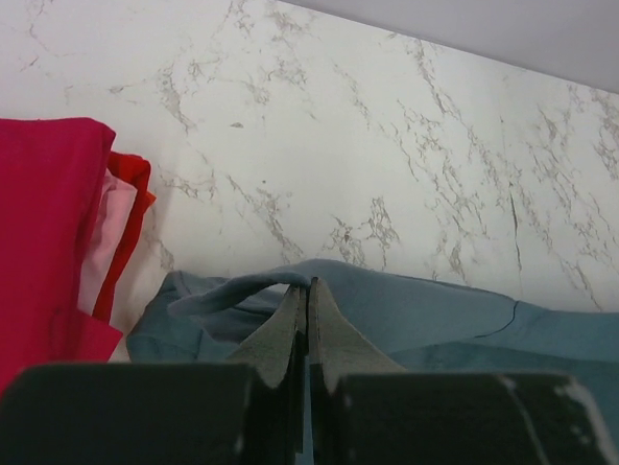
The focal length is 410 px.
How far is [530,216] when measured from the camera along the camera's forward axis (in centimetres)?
43.1

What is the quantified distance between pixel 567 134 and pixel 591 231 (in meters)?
0.126

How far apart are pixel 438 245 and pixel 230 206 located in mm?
199

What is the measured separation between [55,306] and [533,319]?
1.128ft

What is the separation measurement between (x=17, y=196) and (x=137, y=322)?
0.382 feet

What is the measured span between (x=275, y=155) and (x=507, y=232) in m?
0.249

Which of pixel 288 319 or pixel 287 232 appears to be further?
pixel 287 232

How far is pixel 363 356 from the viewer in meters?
0.081

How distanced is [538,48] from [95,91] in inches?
19.29

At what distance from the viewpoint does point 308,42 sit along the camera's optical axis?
0.443m

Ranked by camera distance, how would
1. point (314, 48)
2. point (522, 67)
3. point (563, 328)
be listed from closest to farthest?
point (563, 328), point (314, 48), point (522, 67)

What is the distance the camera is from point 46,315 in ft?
0.686

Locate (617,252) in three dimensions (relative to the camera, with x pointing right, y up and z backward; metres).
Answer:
(0.340, -0.022, -0.444)

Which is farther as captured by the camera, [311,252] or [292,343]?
[311,252]

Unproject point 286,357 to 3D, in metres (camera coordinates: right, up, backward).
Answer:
(-0.005, -0.025, -0.081)

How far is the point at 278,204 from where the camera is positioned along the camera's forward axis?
367mm

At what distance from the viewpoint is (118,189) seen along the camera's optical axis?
10.39 inches

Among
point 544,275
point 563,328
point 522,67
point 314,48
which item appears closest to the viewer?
point 563,328

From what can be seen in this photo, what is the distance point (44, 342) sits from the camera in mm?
207

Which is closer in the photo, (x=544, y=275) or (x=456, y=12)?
(x=544, y=275)

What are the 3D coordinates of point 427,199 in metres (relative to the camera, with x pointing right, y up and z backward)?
(0.118, 0.033, -0.408)

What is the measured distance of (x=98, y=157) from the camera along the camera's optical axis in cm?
24.4

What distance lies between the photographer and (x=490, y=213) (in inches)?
16.55
